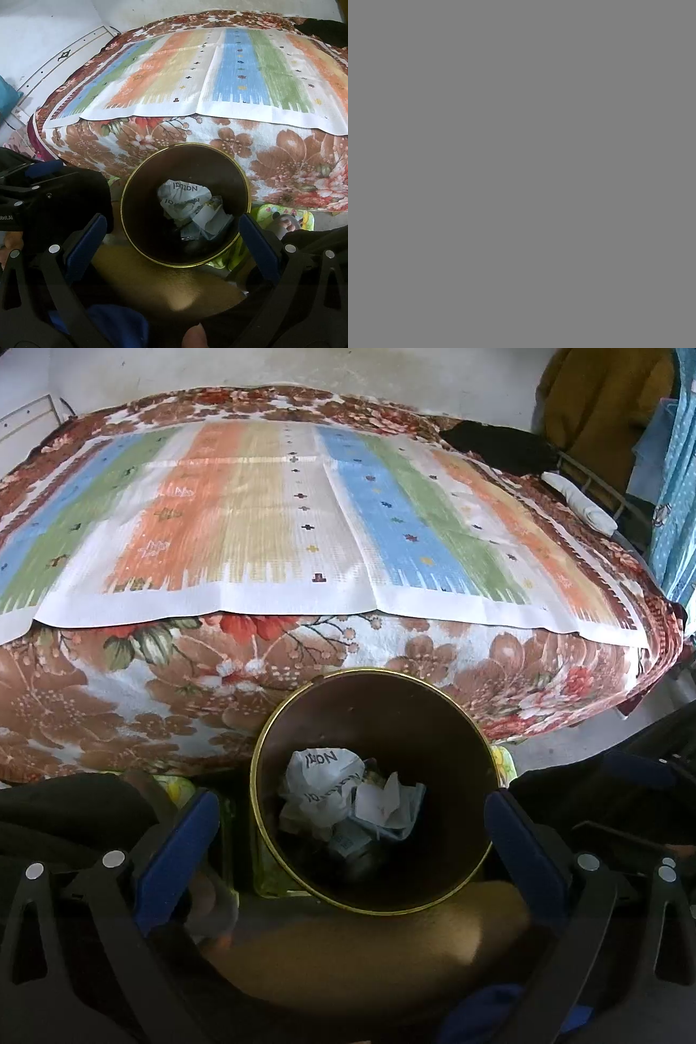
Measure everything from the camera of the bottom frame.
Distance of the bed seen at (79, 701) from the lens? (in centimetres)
28.7 centimetres

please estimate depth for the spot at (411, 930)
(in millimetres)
242 millimetres

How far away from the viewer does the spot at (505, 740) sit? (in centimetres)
68.7 centimetres

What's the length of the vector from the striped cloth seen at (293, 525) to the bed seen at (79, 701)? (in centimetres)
33.9 centimetres

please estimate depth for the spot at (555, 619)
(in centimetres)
41.5 centimetres

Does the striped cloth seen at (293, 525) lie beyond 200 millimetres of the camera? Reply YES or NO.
YES

